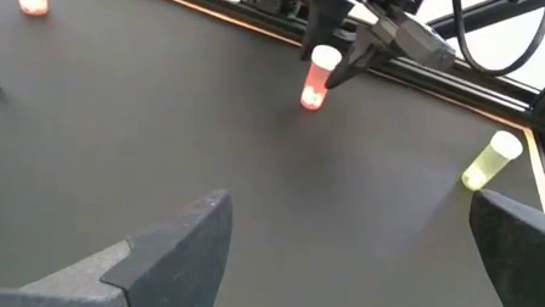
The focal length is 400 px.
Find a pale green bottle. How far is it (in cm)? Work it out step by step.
Position in the image: (490, 160)
Edge pixels: (465, 187), (515, 137)
Apparent span = √((515 - 465)² + (187 - 137)²) = 71 px
Physical span ≈ 6.7 cm
Distance from the camera = focal length · physical span / apparent span = 400 · 6.7 / 71 = 37.7 cm
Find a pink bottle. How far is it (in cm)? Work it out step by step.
Position in the image: (310, 91)
Edge pixels: (305, 107), (330, 46)
Apparent span = √((330 - 305)² + (107 - 46)²) = 66 px
Physical span ≈ 6.5 cm
Distance from the camera = focal length · physical span / apparent span = 400 · 6.5 / 66 = 39.4 cm
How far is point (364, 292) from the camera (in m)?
0.287
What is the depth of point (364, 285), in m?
0.291
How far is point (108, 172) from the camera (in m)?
0.292
